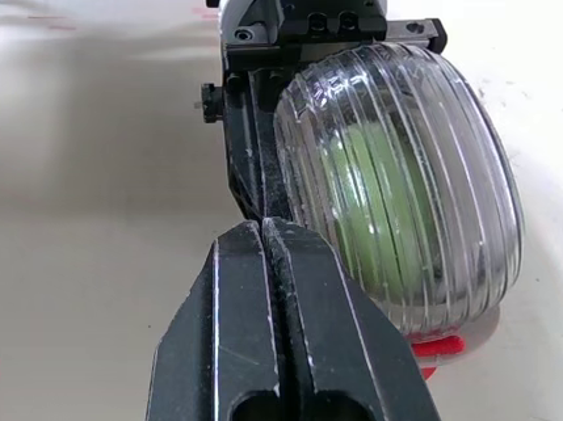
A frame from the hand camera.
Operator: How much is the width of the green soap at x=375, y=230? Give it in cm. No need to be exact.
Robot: Best guess: 2 centimeters.
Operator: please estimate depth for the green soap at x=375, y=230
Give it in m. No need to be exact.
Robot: Around 0.10 meters.
